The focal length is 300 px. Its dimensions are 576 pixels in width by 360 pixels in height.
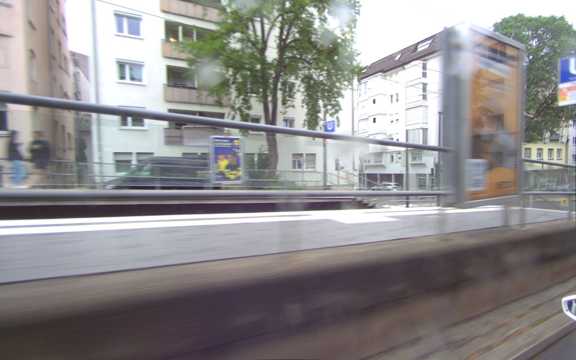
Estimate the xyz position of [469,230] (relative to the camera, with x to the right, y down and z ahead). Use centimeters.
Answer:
(203, 53, 333)

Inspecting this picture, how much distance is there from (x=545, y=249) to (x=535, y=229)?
41cm

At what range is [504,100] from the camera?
11.8ft

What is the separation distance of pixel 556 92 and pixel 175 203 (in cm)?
1086

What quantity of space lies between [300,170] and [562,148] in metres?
50.1

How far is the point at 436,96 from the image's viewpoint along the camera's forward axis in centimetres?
312

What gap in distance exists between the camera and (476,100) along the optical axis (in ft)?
10.5

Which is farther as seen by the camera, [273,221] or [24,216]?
[24,216]

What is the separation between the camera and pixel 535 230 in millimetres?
3712

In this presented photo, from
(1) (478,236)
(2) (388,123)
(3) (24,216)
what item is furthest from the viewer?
(2) (388,123)

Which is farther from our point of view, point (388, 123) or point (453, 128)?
point (388, 123)

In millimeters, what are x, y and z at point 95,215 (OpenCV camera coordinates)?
(-5961, 978, 9041)

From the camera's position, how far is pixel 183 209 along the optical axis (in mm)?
10260

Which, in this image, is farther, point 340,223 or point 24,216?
point 24,216

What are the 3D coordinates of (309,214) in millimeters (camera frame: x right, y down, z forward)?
(261, 425, 4090)

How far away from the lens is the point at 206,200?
32.8 feet

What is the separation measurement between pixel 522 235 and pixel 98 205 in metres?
10.3

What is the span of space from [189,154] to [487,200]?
64.4ft

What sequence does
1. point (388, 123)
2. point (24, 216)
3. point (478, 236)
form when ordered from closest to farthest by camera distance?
point (478, 236)
point (24, 216)
point (388, 123)

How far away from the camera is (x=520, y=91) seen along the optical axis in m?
3.67

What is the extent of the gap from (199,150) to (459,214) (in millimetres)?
18448

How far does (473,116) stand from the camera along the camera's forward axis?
3190 millimetres

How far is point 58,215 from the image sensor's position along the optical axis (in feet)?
28.2
